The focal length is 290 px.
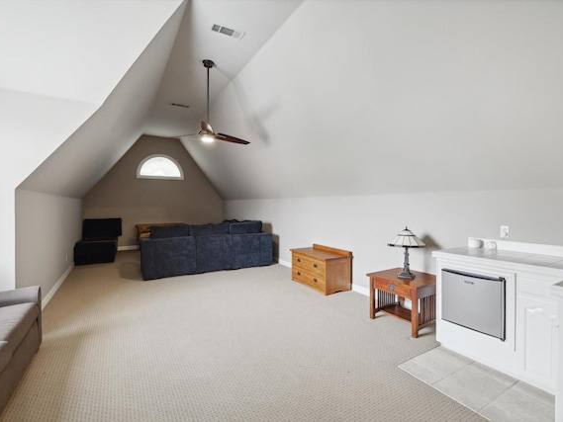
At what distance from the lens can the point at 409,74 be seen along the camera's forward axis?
234 centimetres

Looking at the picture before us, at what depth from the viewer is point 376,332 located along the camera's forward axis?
9.32 feet

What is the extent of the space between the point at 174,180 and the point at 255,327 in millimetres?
6908

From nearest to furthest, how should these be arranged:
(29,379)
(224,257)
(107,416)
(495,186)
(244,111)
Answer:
(107,416) → (29,379) → (495,186) → (244,111) → (224,257)

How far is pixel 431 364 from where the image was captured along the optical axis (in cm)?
224

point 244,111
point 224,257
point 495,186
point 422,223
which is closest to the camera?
point 495,186

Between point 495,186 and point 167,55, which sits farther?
point 167,55

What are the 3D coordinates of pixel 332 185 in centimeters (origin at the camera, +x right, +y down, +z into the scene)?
(80, -40, 440)

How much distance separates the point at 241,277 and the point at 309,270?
134 cm

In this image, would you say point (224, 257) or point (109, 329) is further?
point (224, 257)

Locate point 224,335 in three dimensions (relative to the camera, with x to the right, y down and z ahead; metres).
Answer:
(-0.56, 1.23, 2.85)

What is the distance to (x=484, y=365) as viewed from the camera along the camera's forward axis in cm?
220

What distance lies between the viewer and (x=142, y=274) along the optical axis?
16.0 feet

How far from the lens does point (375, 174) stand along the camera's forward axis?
11.7 ft

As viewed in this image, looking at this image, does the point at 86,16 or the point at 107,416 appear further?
the point at 86,16

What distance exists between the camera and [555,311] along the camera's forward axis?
1.77m

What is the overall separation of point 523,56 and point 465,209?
1.50m

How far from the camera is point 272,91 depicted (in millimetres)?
3760

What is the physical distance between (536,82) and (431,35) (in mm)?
754

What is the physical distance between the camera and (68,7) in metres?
2.22

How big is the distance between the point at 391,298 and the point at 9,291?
12.4 feet

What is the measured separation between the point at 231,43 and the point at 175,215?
21.5ft

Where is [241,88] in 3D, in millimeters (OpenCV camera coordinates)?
(-578, -1812, 4249)
